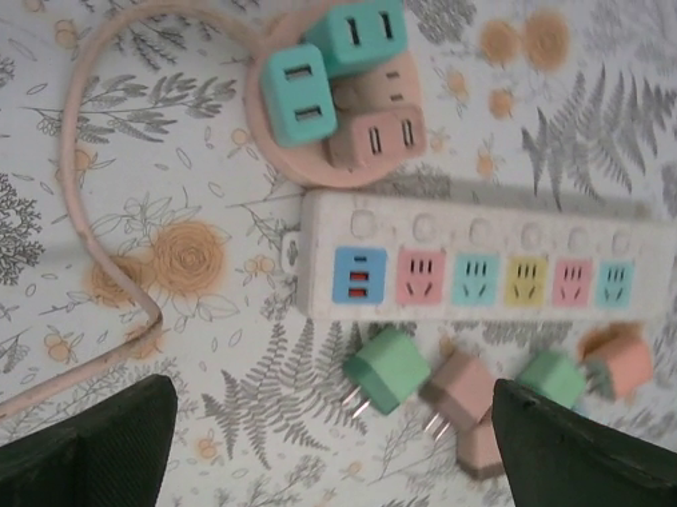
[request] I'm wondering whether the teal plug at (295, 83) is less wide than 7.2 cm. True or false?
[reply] True.
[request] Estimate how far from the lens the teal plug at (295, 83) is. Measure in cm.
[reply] The distance from the camera to the teal plug at (295, 83) is 23.7 cm.
